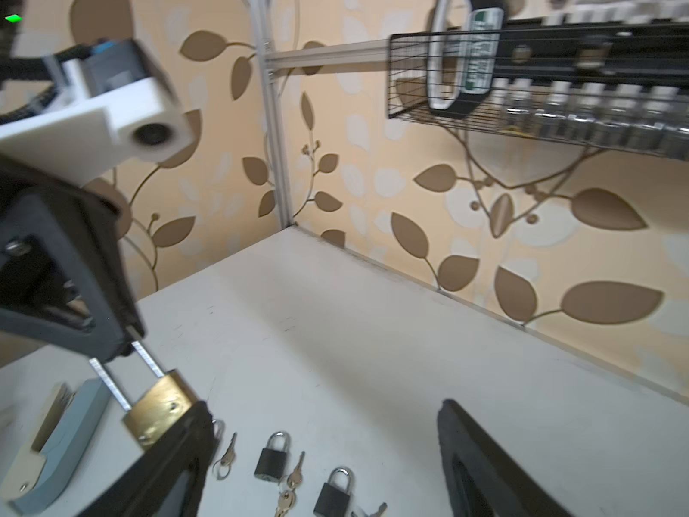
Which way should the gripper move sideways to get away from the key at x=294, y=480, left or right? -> Right.
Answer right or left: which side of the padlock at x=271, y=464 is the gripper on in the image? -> Right.
